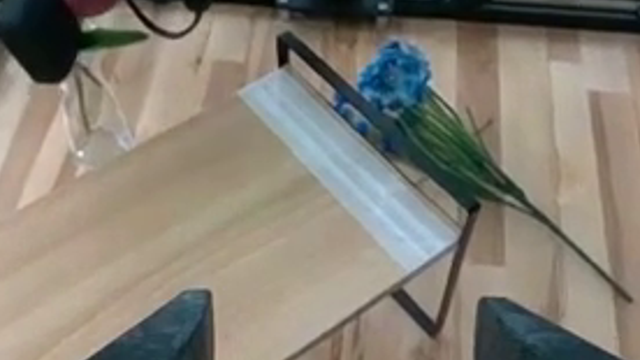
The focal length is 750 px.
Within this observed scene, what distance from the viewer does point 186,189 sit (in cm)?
51.4

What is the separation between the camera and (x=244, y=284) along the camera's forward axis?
0.471 m

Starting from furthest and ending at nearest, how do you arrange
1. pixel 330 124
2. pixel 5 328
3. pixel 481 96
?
pixel 481 96 → pixel 330 124 → pixel 5 328

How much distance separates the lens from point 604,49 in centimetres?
81.4

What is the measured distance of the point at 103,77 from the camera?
777mm

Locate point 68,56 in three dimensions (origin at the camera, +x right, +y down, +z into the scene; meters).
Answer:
(-0.157, -0.076, 0.463)

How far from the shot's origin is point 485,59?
0.802 m

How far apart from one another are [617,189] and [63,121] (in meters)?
0.536

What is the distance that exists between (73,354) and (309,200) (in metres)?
0.181

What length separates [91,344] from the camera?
0.443m

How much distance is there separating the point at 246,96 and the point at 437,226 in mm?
175

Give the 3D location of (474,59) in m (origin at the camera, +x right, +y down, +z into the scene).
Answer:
(0.161, -0.126, 0.801)

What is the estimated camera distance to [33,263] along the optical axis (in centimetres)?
47.6

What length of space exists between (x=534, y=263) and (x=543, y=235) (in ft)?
0.105

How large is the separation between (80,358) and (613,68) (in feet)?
2.020

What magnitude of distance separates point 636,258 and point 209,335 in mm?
631

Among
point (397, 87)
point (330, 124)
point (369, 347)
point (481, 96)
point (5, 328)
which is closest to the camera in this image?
point (5, 328)

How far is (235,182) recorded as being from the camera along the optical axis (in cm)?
51.8

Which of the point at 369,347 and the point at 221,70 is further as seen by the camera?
the point at 221,70

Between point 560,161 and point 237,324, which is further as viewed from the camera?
point 560,161

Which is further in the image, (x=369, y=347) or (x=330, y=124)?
(x=369, y=347)

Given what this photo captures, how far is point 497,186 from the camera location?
0.688 m

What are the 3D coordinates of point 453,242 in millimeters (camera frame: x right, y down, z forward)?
(86, 41, 493)
